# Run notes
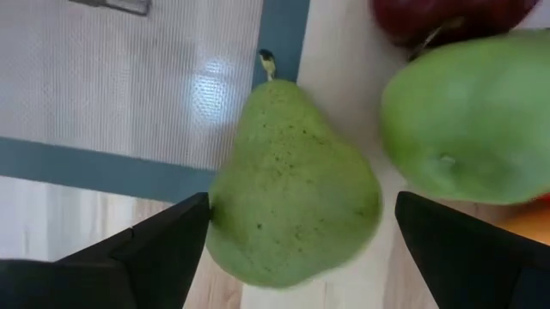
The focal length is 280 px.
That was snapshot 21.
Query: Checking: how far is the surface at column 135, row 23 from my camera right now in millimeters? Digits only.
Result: 149
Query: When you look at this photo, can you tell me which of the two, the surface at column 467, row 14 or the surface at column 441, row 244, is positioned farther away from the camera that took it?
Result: surface at column 467, row 14
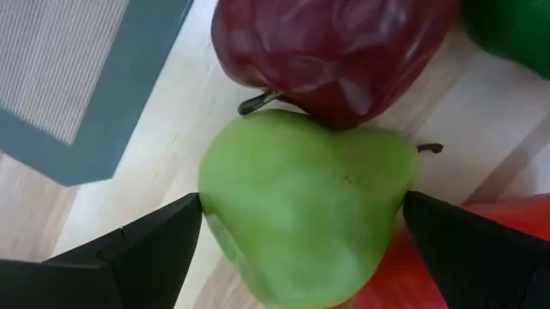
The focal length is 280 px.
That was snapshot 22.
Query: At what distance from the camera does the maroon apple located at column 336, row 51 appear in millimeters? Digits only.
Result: 69
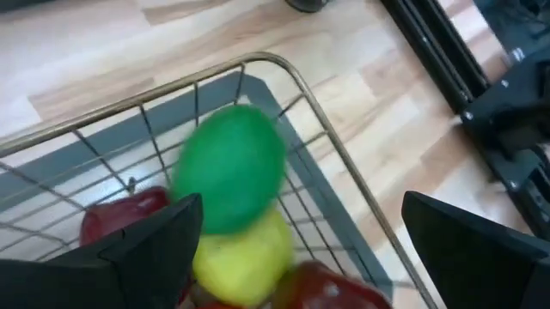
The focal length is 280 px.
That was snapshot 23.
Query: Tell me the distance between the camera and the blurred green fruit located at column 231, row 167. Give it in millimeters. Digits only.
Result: 148
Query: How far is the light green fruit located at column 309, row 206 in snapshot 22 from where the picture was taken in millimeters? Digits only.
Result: 83
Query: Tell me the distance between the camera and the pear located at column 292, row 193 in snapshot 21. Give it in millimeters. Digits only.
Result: 93
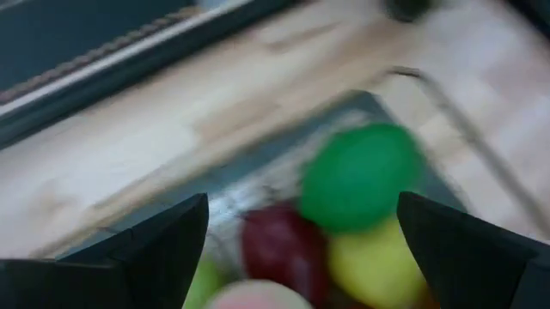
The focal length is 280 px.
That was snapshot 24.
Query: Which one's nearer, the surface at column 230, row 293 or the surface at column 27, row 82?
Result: surface at column 230, row 293
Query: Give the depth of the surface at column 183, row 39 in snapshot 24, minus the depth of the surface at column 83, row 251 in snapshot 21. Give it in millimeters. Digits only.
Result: 224
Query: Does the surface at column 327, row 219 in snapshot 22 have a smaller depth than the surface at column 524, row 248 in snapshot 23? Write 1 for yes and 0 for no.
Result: 0
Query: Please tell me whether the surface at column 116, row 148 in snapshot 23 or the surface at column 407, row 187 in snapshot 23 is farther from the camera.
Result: surface at column 407, row 187 in snapshot 23
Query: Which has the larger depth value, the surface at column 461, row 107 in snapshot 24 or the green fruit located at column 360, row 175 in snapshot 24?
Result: surface at column 461, row 107 in snapshot 24
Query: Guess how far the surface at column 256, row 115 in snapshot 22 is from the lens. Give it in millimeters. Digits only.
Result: 106
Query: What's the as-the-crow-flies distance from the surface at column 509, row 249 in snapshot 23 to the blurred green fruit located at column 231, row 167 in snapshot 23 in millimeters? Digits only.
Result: 116
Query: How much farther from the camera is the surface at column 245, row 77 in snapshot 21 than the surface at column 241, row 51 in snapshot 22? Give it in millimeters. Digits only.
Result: 77
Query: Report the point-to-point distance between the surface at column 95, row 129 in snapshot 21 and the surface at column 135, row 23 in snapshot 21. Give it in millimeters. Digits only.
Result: 64
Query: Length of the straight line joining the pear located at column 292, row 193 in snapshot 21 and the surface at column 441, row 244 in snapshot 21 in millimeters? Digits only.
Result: 47
